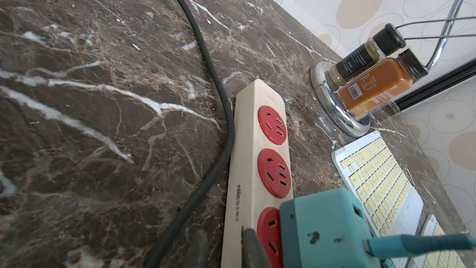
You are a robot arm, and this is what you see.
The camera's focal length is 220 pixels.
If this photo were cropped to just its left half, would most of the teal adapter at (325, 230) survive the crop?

no

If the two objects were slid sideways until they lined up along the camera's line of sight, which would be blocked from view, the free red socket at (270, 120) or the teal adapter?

the free red socket

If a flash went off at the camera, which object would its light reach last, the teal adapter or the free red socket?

the free red socket

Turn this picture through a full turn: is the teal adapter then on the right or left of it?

right

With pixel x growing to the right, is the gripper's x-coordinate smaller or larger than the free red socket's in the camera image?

smaller

